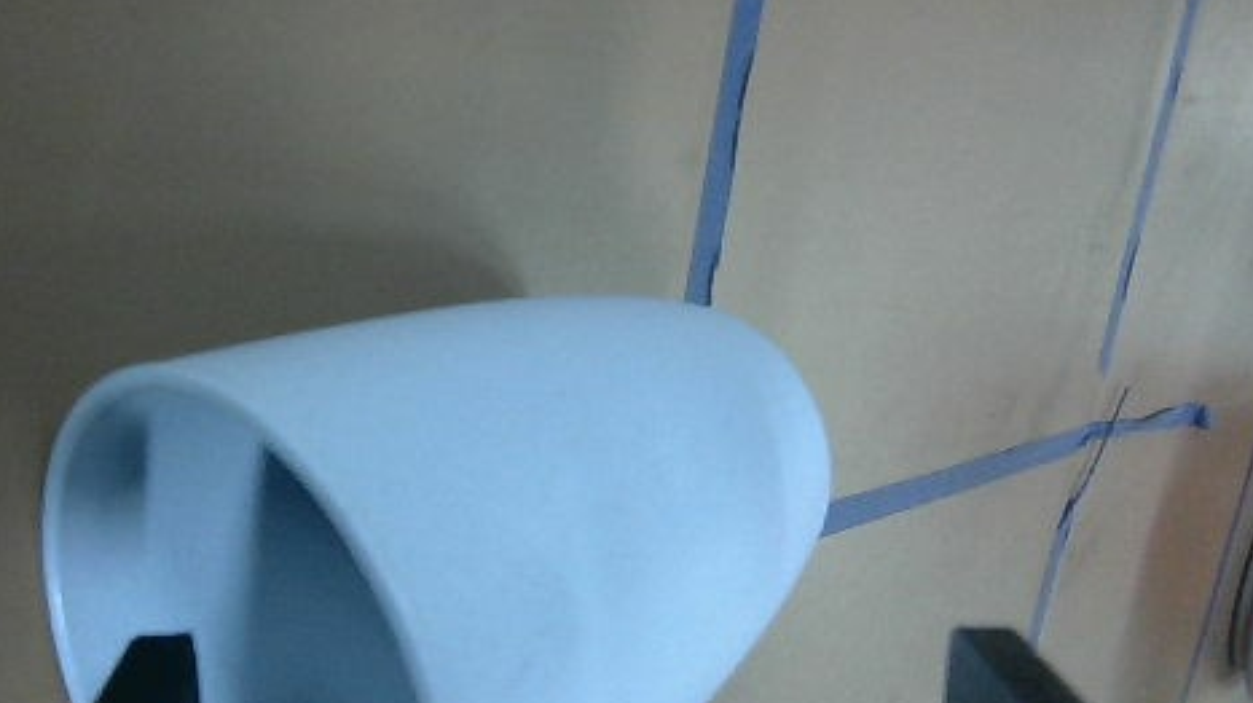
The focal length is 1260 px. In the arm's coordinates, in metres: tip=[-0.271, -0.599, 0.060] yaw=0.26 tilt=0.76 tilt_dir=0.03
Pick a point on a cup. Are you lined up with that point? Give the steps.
Cup: at (473, 546)
Going straight down, the gripper lands at: (571, 656)
Gap right in the picture ≈ -0.022 m
Gap up in the picture ≈ 0.027 m
Picture right, in the arm's axes = (cos(yaw), sin(yaw)) = (cos(0.26), sin(0.26)) = (0.966, 0.257)
Picture up, in the arm's axes = (-sin(yaw), cos(yaw)) = (-0.257, 0.966)
Move = gap right * picture right + gap up * picture up = -0.022 * (0.966, 0.257) + 0.027 * (-0.257, 0.966) = (-0.028, 0.020) m
Goal = tip + move = (-0.271, -0.599) + (-0.028, 0.020) = (-0.299, -0.579) m
Distance to move = sqrt((-0.028)^2 + 0.020^2) = 0.034 m
Lined up (within 0.02 m)? 0.034 >= 0.02, so no
